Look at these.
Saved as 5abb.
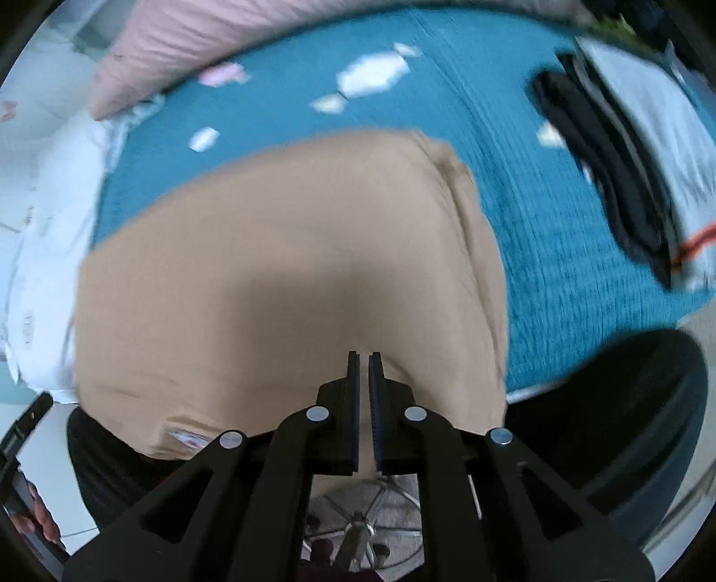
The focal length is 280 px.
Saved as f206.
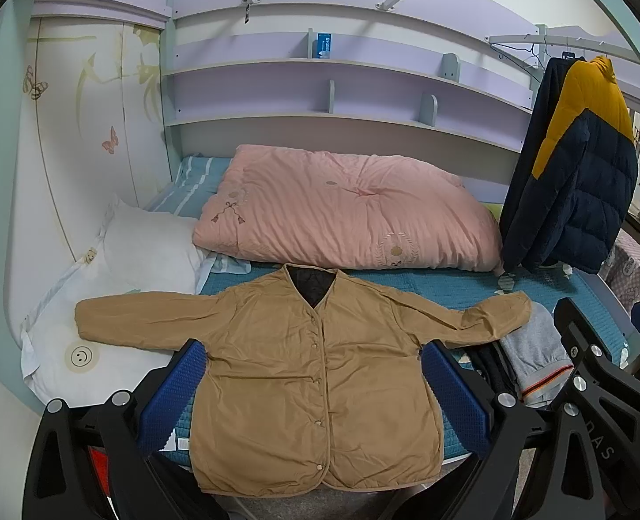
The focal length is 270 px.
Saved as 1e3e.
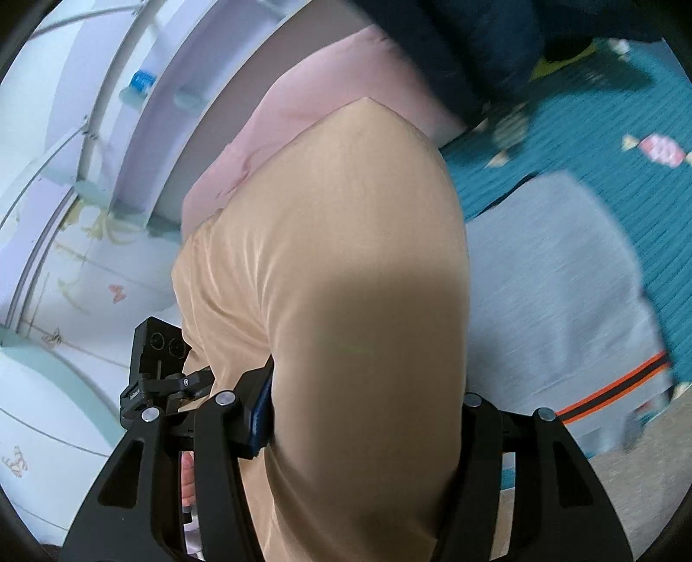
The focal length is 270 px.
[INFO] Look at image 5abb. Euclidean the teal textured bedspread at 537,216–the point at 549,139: 10.1 cm
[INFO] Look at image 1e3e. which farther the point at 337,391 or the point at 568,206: The point at 568,206
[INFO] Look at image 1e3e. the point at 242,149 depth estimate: 50.4 cm
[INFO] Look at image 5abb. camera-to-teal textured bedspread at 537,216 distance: 19.6 cm
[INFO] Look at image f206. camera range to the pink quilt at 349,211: 74.6 cm
